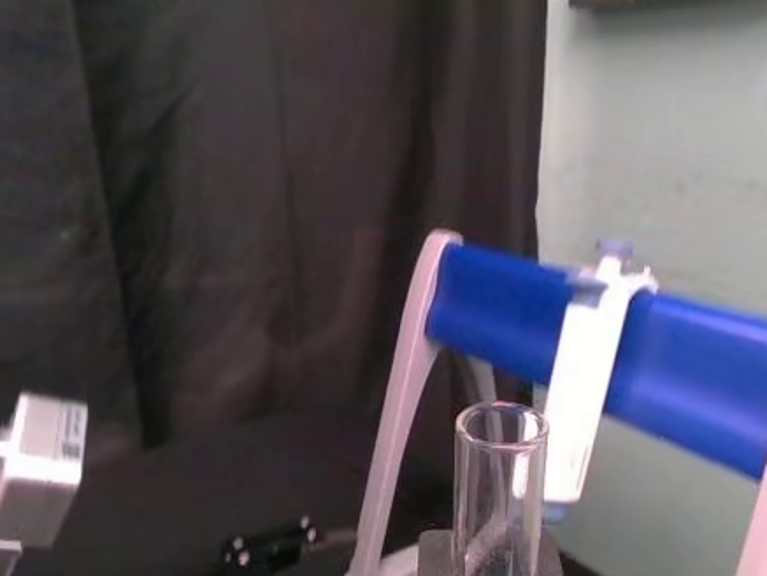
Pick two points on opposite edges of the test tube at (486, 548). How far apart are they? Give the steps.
True size ≈ 1.6 cm
Endpoints: (454, 548), (538, 550)
Size in the image = √((538 - 454)² + (550 - 548)²) = 84 px
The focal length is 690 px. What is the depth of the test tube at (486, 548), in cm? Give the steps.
Distance = focal length × true size / size in the image = 690 × 1.6 / 84 = 13.1 cm
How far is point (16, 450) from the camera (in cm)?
23.8
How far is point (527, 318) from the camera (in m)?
0.421
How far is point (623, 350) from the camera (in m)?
0.359
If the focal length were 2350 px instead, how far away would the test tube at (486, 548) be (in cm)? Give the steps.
Distance = focal length × true size / size in the image = 2350 × 1.6 / 84 = 44.8 cm
